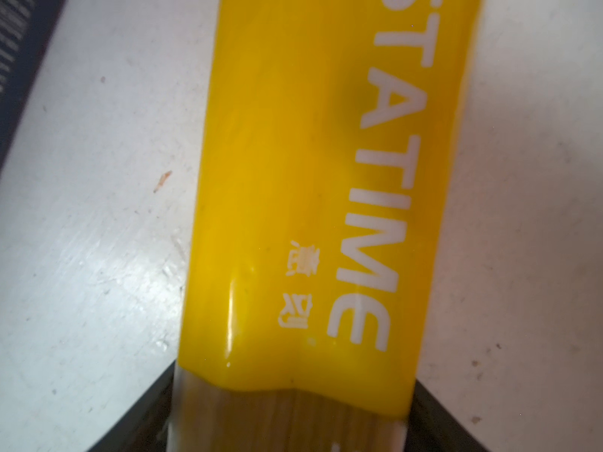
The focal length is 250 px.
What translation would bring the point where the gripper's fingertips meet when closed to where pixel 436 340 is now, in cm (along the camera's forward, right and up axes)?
(0.8, 6.0, 0.9)

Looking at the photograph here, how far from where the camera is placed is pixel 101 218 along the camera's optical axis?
9.0 centimetres

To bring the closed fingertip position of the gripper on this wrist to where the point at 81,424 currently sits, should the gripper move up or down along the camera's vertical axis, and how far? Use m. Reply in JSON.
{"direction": "down", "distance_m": 0.023}

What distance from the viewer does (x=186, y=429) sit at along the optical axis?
68 millimetres

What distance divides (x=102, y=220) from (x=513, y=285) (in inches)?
6.22

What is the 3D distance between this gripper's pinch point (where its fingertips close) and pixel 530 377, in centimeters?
9.7

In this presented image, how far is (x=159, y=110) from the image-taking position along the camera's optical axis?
91mm

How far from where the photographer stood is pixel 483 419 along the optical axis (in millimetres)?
104

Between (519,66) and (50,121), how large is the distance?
7.01 inches

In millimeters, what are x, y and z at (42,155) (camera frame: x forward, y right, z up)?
(88, -99, 25)

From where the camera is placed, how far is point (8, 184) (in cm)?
8.7

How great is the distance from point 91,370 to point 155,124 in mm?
93

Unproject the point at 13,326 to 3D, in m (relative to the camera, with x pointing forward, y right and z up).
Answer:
(0.089, -0.112, -0.037)

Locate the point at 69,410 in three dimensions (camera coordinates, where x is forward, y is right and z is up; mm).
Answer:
(91, -91, -68)

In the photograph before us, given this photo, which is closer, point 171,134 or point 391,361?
point 391,361

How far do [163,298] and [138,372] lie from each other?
2.9 cm

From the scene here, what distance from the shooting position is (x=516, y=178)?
0.103 m

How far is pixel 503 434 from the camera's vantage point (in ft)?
0.343

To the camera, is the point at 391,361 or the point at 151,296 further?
the point at 151,296

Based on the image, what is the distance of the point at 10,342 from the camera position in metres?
0.089

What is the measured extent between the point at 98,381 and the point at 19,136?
3.70 inches

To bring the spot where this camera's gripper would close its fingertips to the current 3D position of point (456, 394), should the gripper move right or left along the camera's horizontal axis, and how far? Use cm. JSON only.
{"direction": "right", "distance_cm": 6.9}

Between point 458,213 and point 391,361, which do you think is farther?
point 458,213

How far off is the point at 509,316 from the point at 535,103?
2.97 inches

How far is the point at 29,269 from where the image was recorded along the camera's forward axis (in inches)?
3.49
